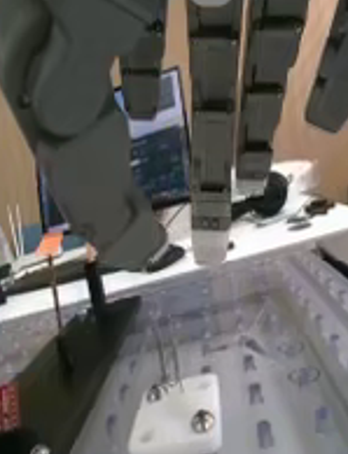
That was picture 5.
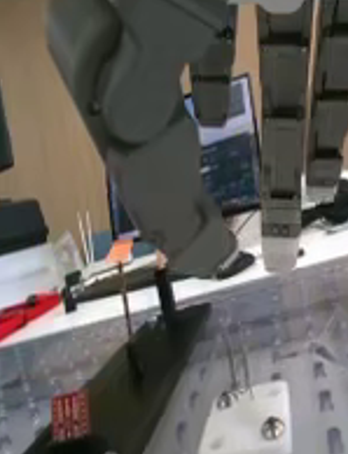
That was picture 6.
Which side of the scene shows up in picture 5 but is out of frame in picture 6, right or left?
right
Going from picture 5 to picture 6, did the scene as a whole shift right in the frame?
yes
